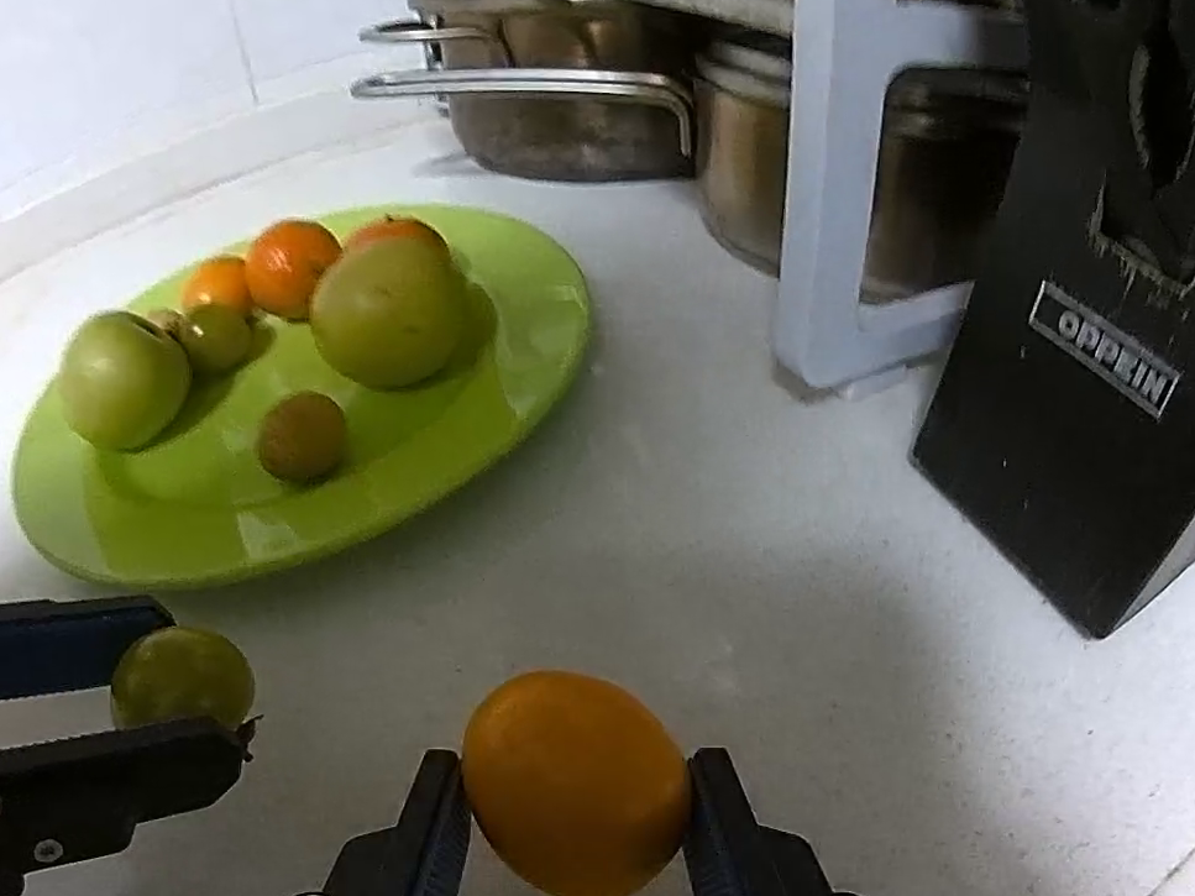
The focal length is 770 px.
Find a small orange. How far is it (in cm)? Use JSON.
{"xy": [574, 776], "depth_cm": 10.2}
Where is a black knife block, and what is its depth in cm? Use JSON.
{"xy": [1157, 336], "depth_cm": 12.4}
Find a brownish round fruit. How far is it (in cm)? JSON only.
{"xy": [299, 443], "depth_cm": 20.6}
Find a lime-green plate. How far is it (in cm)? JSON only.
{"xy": [189, 509], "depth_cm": 21.2}
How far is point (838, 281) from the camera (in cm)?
19.3
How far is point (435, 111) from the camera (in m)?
0.472
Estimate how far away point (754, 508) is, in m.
0.207
